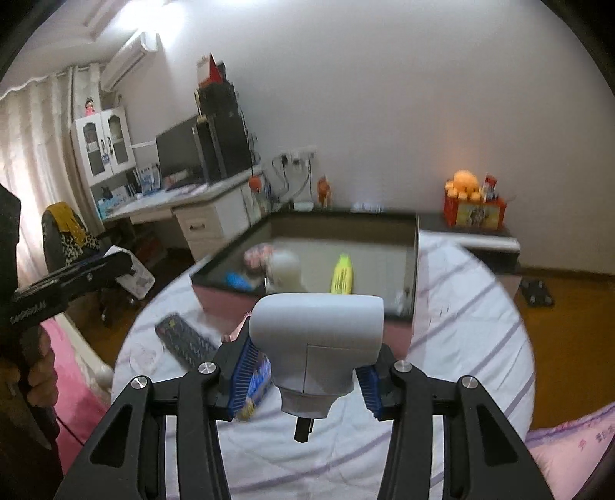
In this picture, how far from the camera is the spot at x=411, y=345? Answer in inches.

Approx. 8 in.

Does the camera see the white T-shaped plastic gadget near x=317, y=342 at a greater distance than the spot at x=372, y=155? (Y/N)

N.

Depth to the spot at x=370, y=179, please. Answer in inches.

Approx. 49 in.

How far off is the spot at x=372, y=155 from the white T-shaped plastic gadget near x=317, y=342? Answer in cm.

Approx. 130 cm.

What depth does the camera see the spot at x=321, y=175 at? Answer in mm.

Approx. 1323 mm.

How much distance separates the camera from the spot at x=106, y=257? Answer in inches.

Approx. 5 in.

